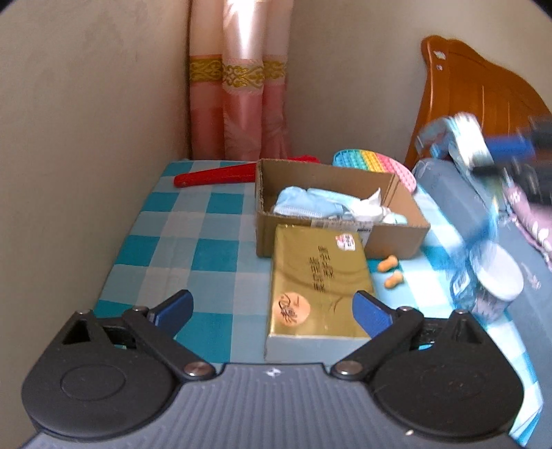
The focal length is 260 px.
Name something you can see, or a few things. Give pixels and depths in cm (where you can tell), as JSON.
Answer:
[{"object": "bed", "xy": [459, 207], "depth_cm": 74.7}, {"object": "worktop", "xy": [179, 263], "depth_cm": 30.3}, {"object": "cardboard box", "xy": [331, 221], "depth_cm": 27.9}, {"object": "bubble mat", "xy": [374, 164]}, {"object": "gold tissue pack", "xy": [319, 283], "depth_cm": 21.7}, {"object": "folded fan", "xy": [216, 175], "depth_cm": 44.3}]

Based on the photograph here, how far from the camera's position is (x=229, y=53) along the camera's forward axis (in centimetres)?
43.4

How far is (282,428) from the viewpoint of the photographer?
3.9cm

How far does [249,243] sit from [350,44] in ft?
3.380

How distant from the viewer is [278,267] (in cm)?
23.0

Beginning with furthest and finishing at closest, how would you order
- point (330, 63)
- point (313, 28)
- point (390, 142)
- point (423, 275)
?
1. point (390, 142)
2. point (330, 63)
3. point (313, 28)
4. point (423, 275)

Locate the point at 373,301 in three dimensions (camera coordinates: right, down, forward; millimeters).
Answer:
(50, 34, 117)

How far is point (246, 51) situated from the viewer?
418mm

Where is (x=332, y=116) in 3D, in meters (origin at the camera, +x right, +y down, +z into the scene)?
(0.275, -0.534, 1.080)

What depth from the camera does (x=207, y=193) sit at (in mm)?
420

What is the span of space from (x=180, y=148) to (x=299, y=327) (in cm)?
52.8

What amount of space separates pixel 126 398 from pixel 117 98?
1.119 feet

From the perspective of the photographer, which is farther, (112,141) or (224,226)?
(224,226)

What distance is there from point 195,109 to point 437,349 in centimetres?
65.0

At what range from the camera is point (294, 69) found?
0.934 meters

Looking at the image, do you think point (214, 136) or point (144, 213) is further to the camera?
point (214, 136)

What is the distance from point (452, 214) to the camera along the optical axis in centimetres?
78.5

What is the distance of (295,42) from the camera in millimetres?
851
